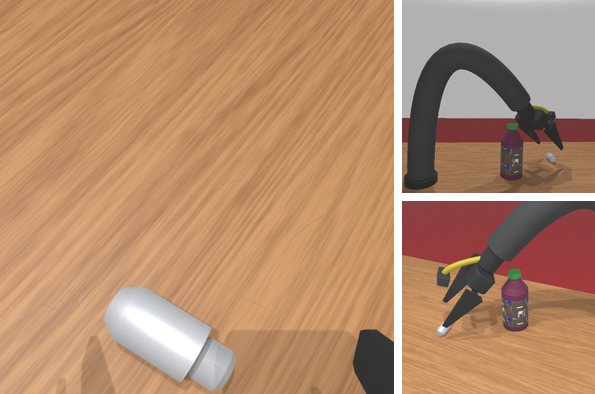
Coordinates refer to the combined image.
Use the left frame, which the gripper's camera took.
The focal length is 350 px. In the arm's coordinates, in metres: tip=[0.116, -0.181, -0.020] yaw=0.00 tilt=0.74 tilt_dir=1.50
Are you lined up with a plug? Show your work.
Plug: pixel (168, 338)
Going straight down, the gripper lands at: (169, 353)
Error right in the picture: about 0.000 m
Error up in the picture: about 0.005 m
Picture right, in the arm's axes = (cos(yaw), sin(yaw)) = (cos(0.00), sin(0.00)) = (1.000, 0.000)
Picture up, in the arm's axes = (-sin(yaw), cos(yaw)) = (0.000, 1.000)
Move = error right * picture right + error up * picture up = 0.000 * (1.000, 0.000) + 0.005 * (0.000, 1.000) = (0.000, 0.005) m
Target = tip + move = (0.116, -0.181) + (0.000, 0.005) = (0.116, -0.176) m
Length of the move = sqrt(0.000^2 + 0.005^2) = 0.005 m
Lined up (within 0.02 m)? 0.005 < 0.02, so yes
